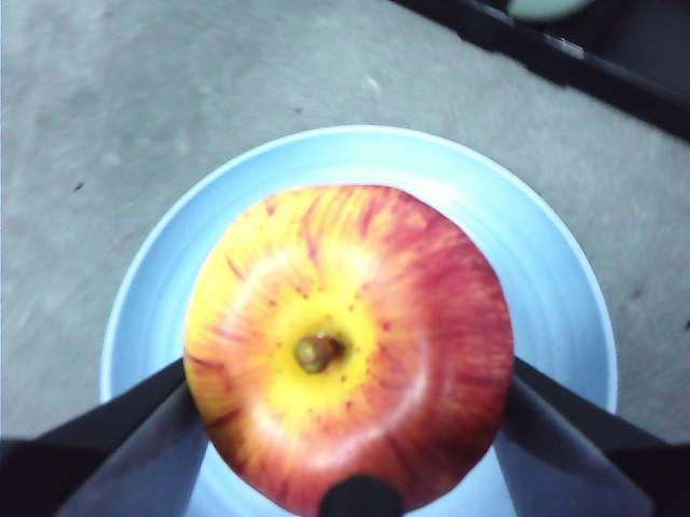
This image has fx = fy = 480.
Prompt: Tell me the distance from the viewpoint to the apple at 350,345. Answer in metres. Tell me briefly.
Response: Approximately 0.090m.

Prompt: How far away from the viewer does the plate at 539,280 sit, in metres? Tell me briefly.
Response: Estimated at 0.213m.

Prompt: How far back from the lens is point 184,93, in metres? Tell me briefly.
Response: 0.277m, roughly.

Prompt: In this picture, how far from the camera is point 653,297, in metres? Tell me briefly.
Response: Estimated at 0.218m.

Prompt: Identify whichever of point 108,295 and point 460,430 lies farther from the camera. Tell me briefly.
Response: It's point 108,295.

